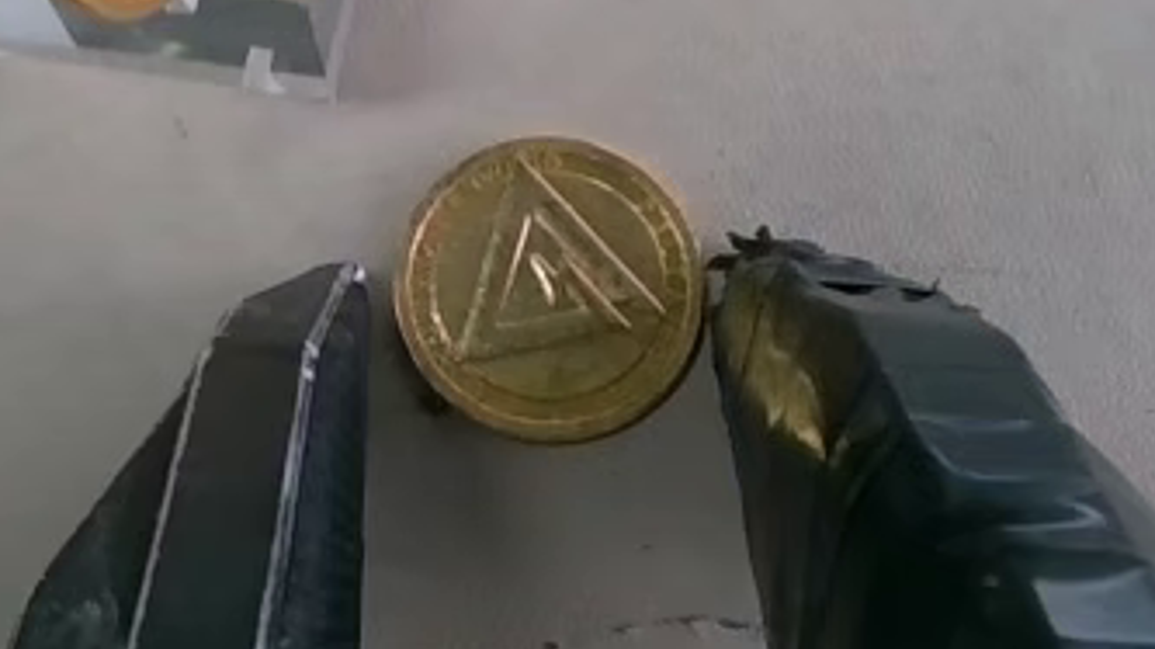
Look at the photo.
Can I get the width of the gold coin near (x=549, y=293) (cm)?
2.2 centimetres.

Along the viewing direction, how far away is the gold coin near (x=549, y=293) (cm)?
9.7 centimetres.

